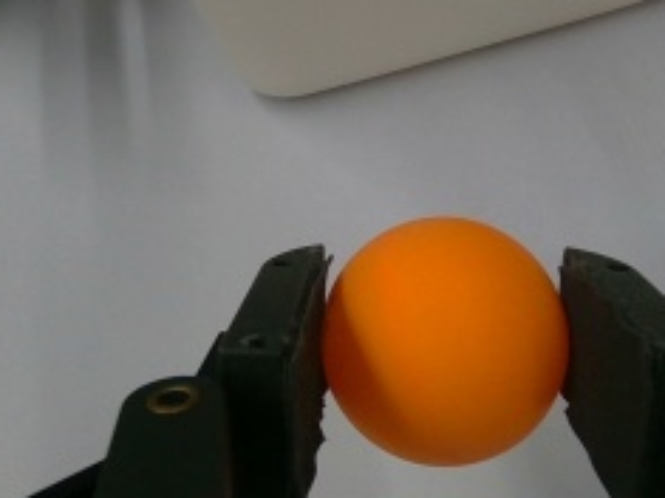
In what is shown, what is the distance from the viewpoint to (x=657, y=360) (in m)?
0.066

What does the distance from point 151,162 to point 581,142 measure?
0.625ft

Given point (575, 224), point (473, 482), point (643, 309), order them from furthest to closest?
point (575, 224), point (473, 482), point (643, 309)

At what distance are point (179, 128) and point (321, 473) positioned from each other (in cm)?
17.0

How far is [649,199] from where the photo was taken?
23.7cm

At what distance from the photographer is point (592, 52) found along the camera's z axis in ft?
0.902

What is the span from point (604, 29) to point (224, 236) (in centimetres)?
19.9

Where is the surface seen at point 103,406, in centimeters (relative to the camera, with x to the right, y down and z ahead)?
(-8.5, 5.9, 23.7)

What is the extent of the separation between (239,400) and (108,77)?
0.283 metres

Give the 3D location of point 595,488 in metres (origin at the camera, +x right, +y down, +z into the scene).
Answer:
(0.086, 0.078, 0.194)

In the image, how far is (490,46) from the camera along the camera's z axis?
28.6cm

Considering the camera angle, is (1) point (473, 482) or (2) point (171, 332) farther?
(2) point (171, 332)

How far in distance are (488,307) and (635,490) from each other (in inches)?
1.09

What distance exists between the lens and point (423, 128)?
10.66 inches

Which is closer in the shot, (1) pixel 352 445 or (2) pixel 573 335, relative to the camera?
(2) pixel 573 335

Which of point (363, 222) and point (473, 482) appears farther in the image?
point (363, 222)

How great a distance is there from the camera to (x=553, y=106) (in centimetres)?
26.5

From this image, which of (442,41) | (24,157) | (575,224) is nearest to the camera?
(575,224)

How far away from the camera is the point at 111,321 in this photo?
0.253m

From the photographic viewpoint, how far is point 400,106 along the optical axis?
0.279 m

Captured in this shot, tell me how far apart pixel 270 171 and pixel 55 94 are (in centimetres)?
12.6

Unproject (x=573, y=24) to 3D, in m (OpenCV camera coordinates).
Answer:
(0.115, -0.107, 0.284)

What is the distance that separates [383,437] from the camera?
3.32 inches
